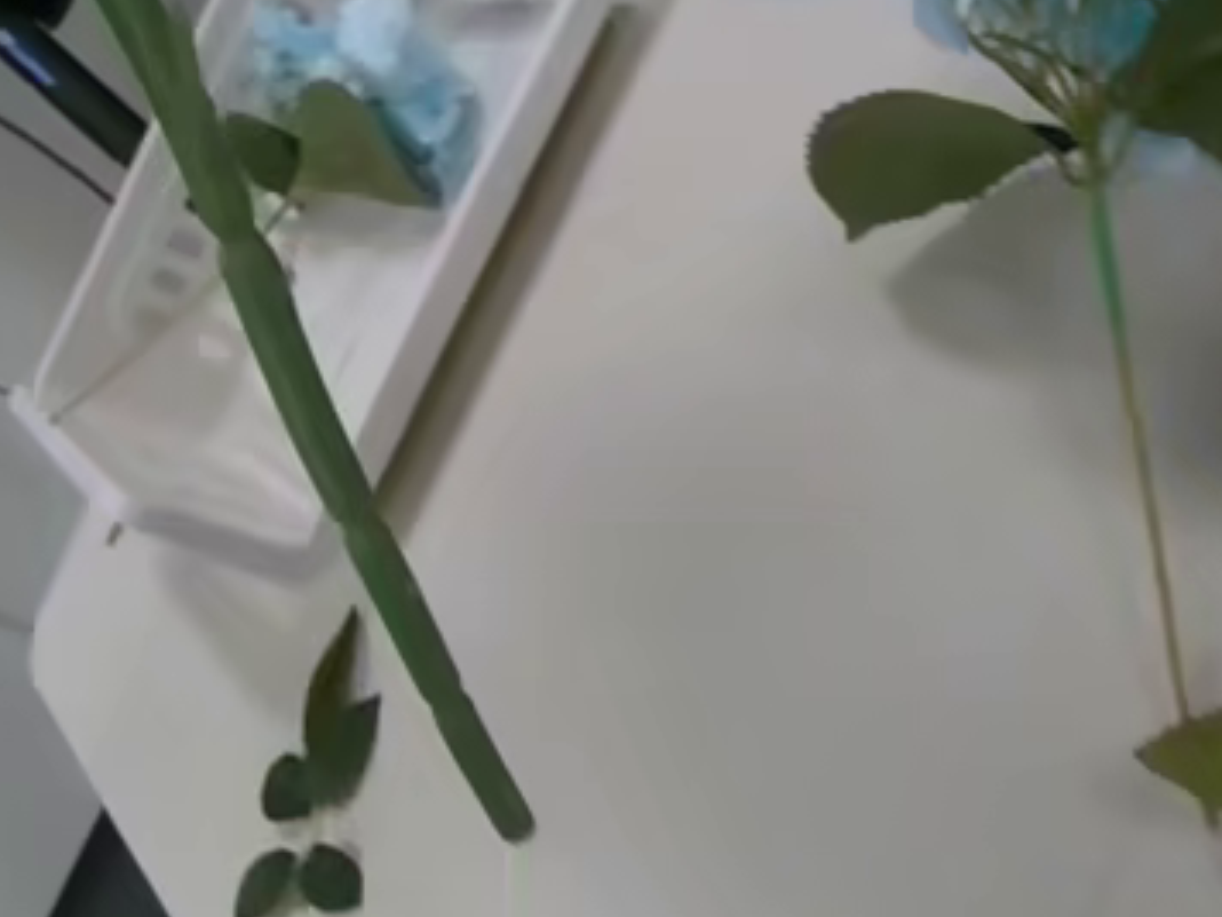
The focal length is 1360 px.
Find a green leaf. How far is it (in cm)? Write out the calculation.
Location: (887, 156)
Opposite edges: (815, 182), (1015, 117)
Size in the image = √((1015 - 815)² + (182 - 117)²) = 210 px
Real size ≈ 6.7 cm
Depth = focal length · real size / size in the image = 1360 · 6.7 / 210 = 43.4 cm
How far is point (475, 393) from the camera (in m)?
0.66
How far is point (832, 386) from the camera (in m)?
0.48
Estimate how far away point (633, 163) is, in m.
0.62
